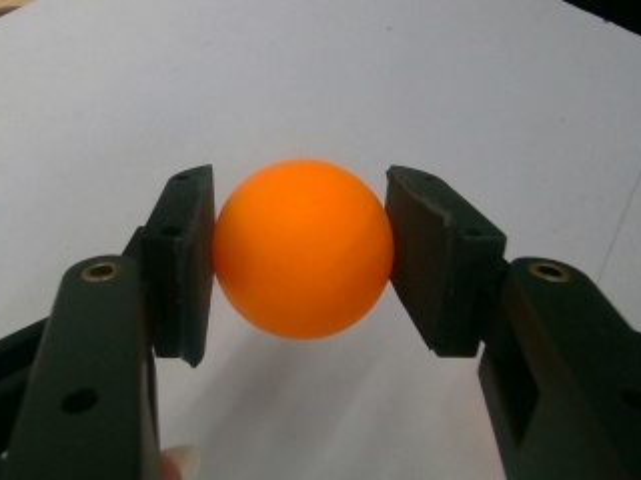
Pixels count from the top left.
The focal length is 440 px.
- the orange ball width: 3.9 cm
